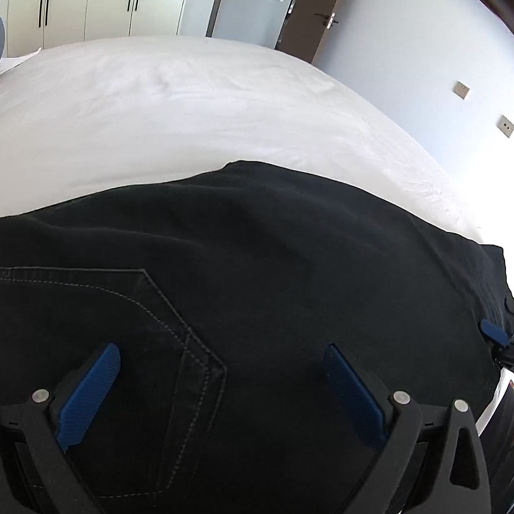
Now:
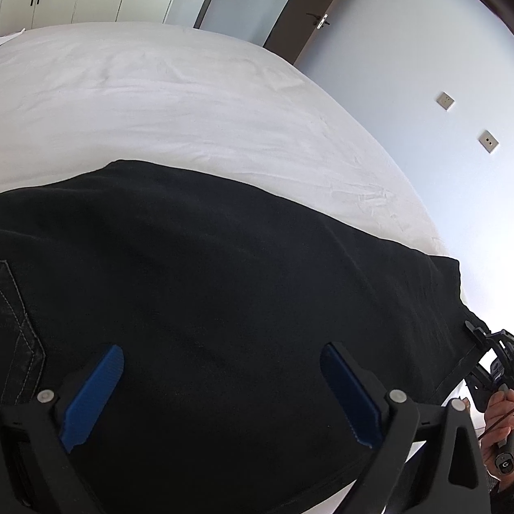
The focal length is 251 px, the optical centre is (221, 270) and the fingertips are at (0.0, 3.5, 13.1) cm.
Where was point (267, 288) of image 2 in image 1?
[392, 278]
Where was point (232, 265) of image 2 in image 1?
[367, 259]
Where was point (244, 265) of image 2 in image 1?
[374, 258]
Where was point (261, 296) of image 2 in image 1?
[390, 285]
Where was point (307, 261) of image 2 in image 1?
[410, 253]
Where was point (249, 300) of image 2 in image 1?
[384, 289]
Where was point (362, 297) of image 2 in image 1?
[447, 283]
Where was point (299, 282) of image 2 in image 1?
[410, 271]
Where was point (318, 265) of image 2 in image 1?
[417, 256]
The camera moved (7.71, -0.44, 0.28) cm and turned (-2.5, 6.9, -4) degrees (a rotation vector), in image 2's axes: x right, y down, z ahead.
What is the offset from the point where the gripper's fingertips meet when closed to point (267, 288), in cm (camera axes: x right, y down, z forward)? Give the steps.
In image 1: (392, 278)
Lens distortion: too large to triangulate
Depth ≈ 16.6 cm
Right of the camera = (x - centre x) × depth / focal length = (267 - 221) × 16.6 / 251 = 3.0 cm
Down from the camera = (y - centre y) × depth / focal length = (288 - 270) × 16.6 / 251 = 1.2 cm
Offset = (right, down, depth) - fingertips = (3.0, 1.2, 16.6) - (0.0, 3.5, 13.1) = (3.0, -2.3, 3.5) cm
Between the fingers? no
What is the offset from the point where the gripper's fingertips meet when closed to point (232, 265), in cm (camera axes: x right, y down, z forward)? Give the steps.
In image 1: (367, 259)
Lens distortion: too large to triangulate
Depth ≈ 16.4 cm
Right of the camera = (x - centre x) × depth / focal length = (232 - 221) × 16.4 / 251 = 0.7 cm
Down from the camera = (y - centre y) × depth / focal length = (265 - 270) × 16.4 / 251 = -0.3 cm
Offset = (right, down, depth) - fingertips = (0.7, -0.3, 16.4) - (0.0, 3.5, 13.1) = (0.7, -3.8, 3.3) cm
Between the fingers? no
